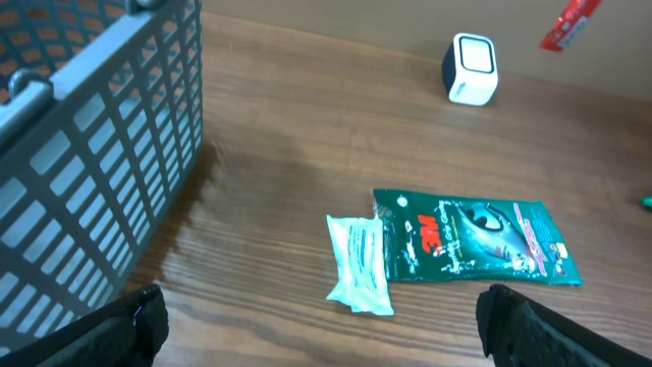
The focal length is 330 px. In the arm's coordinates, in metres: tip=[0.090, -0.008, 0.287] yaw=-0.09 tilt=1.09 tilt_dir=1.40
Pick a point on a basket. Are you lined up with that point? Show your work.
Basket: pixel (100, 95)
Going straight down, the gripper lands: below the image
Error right in the image ~ -0.142 m
Error up in the image ~ 0.144 m
Image right, in the arm's axes = (cos(yaw), sin(yaw)) = (cos(-0.09), sin(-0.09)) = (0.996, -0.090)
Image up, in the arm's axes = (-sin(yaw), cos(yaw)) = (0.090, 0.996)
Move = error right * image right + error up * image up = -0.142 * (0.996, -0.090) + 0.144 * (0.090, 0.996) = (-0.128, 0.156) m
New position = tip + move = (0.090, -0.008) + (-0.128, 0.156) = (-0.038, 0.148) m
Distance to move = sqrt((-0.128)**2 + 0.156**2) = 0.202 m
Lined up (within 0.02 m)? 0.202 >= 0.02, so no
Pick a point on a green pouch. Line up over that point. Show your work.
Green pouch: pixel (455, 238)
Going straight down, the gripper lands: below the image
Error right in the image ~ 0.231 m
Error up in the image ~ 0.184 m
Image right, in the arm's axes = (cos(yaw), sin(yaw)) = (cos(-0.09), sin(-0.09)) = (0.996, -0.090)
Image up, in the arm's axes = (-sin(yaw), cos(yaw)) = (0.090, 0.996)
Move = error right * image right + error up * image up = 0.231 * (0.996, -0.090) + 0.184 * (0.090, 0.996) = (0.247, 0.162) m
New position = tip + move = (0.090, -0.008) + (0.247, 0.162) = (0.337, 0.154) m
Distance to move = sqrt(0.247**2 + 0.162**2) = 0.295 m
Lined up already (within 0.02 m)? 0.295 >= 0.02, so no
